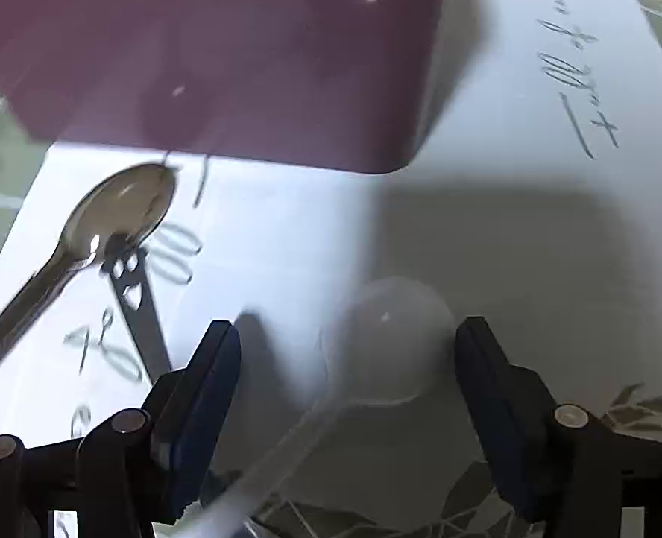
Q: How far is point x=303, y=18 from where the picture was taken?
A: Around 10.3cm
Q: How far is point x=642, y=83 from where the picture was taken?
A: Around 17.3cm
Q: How far is point x=467, y=280 from where the picture was taken?
A: Around 13.4cm
